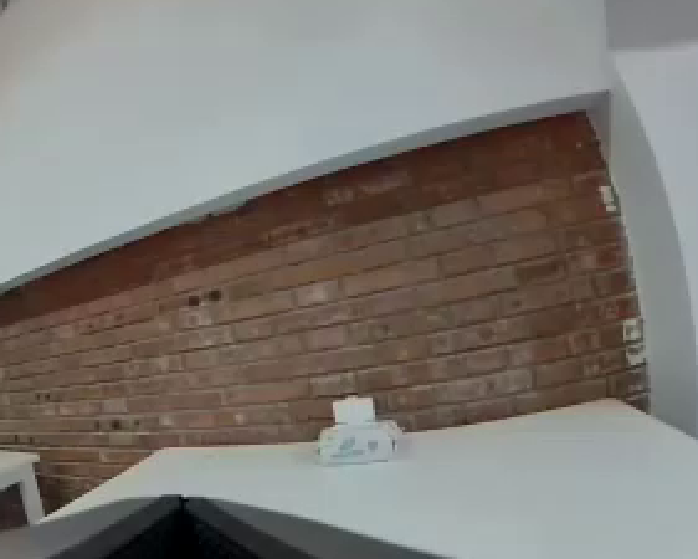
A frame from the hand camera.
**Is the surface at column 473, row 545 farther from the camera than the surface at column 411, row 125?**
nope

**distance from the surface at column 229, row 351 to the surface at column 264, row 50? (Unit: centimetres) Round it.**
77cm

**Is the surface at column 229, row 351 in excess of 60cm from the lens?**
yep

